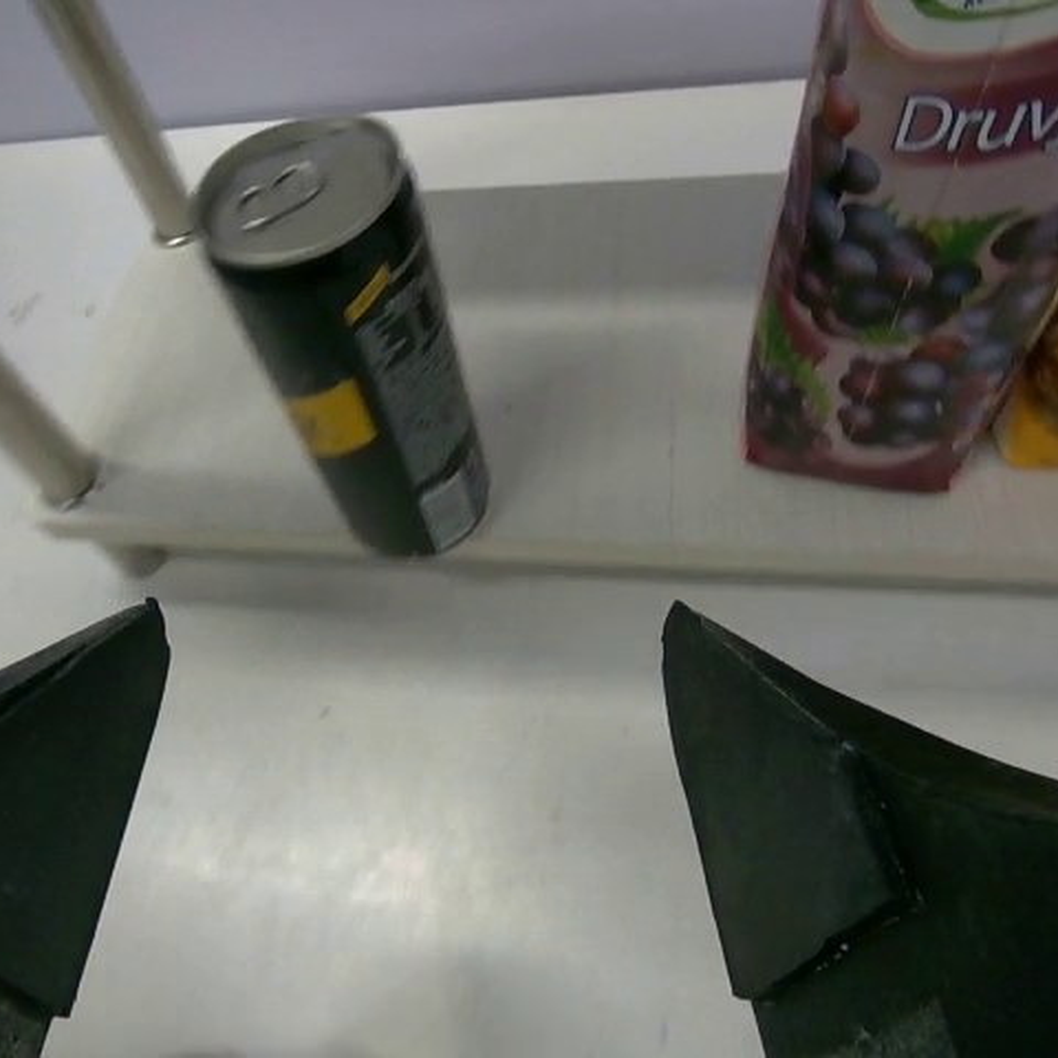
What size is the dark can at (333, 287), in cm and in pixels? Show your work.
Actual size ≈ 14.2 cm
Edges: (280, 127), (422, 553)
Apparent size = √((422 - 280)² + (553 - 127)²) = 449 px
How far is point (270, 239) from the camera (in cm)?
20.5
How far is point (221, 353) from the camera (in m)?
0.394
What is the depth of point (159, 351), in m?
0.401
